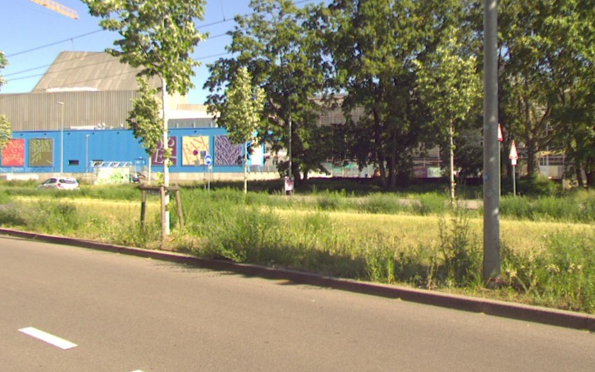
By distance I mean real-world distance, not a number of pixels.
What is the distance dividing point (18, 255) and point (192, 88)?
4.36 m

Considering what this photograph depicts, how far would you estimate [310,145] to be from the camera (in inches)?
1608

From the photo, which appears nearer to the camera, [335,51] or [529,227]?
[529,227]

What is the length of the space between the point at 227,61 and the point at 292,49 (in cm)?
501

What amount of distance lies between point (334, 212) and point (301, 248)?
32.4ft

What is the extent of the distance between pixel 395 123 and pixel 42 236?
28304 millimetres

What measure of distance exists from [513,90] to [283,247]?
41.0 m

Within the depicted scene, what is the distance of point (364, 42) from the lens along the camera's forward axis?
138 ft

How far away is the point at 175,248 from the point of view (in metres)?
10.4

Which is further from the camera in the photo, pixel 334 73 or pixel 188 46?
pixel 334 73

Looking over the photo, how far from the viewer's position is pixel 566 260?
7650 millimetres

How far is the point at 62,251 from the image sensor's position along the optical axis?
11378 millimetres

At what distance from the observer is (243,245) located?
857cm

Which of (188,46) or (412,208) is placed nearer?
(188,46)

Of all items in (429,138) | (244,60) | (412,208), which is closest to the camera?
(412,208)

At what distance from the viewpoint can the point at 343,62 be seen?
42883 mm

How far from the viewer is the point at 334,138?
158ft

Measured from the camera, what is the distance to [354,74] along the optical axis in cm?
3766

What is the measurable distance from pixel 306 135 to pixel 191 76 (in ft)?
92.2

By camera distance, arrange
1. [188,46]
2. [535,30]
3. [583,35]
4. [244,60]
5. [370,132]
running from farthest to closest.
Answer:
[370,132] > [244,60] > [535,30] > [583,35] > [188,46]

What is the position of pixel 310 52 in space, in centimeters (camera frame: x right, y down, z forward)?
(95, -910, 4121)

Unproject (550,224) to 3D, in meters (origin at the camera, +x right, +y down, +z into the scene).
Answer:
(5.45, 0.81, 12.54)

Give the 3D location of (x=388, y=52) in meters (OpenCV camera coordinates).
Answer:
(6.21, -8.79, 39.69)
